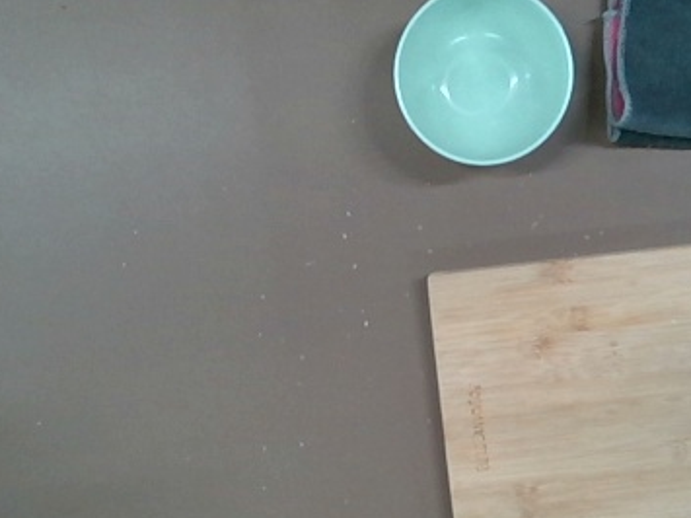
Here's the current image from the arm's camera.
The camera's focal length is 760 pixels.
<question>distance from camera to the spot at 495,330?</question>
<answer>55.3 cm</answer>
<question>Can you tell how far the spot at 386,361 is from the camera?</question>
<answer>57.6 cm</answer>
<question>Give me the depth of the spot at 473,259.</question>
<answer>56.2 cm</answer>
